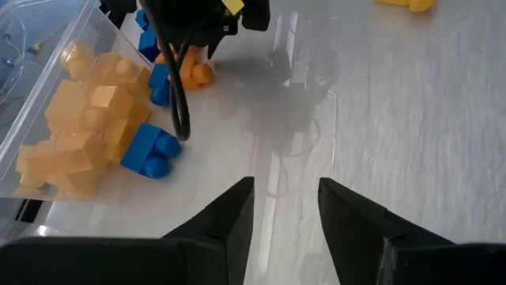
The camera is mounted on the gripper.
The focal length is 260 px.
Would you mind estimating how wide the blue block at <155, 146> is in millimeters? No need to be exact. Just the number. 53
